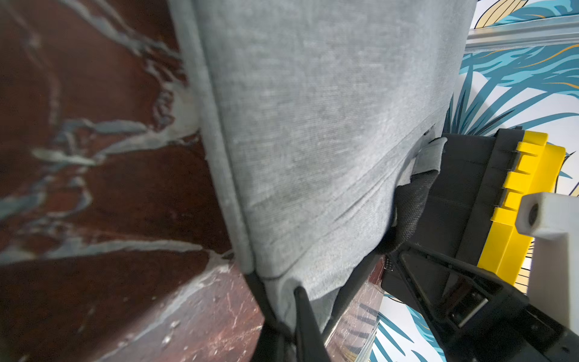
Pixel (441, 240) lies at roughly 38.0 centimetres from the camera.
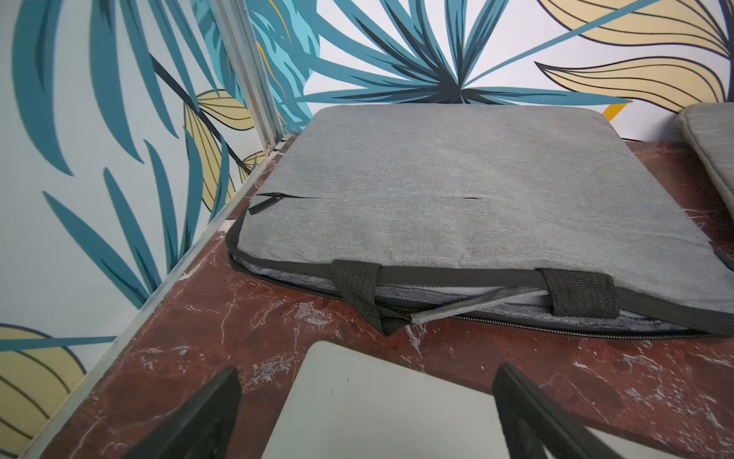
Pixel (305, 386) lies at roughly 17.0 centimetres from the camera.
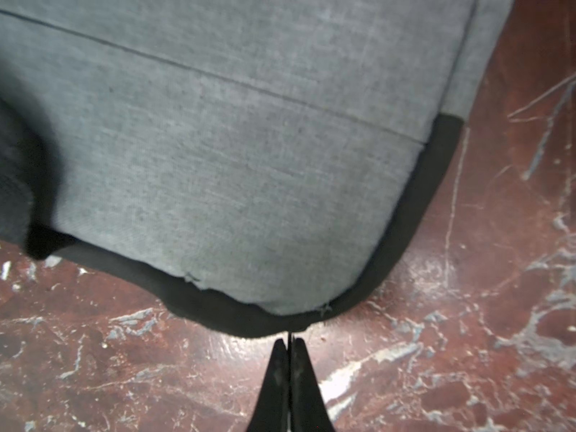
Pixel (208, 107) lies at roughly 9.0 centimetres from the camera.
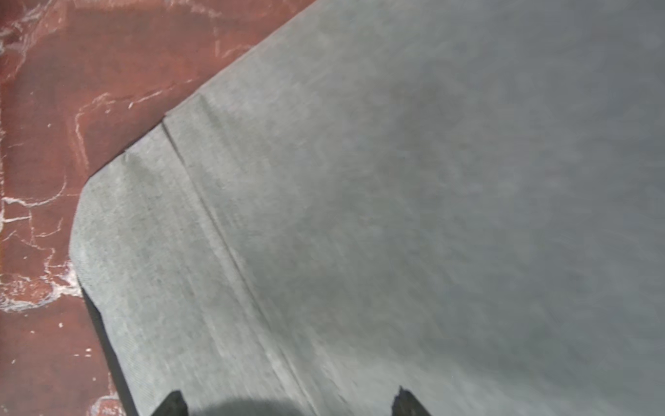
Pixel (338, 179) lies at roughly 12.5 centimetres from the camera.
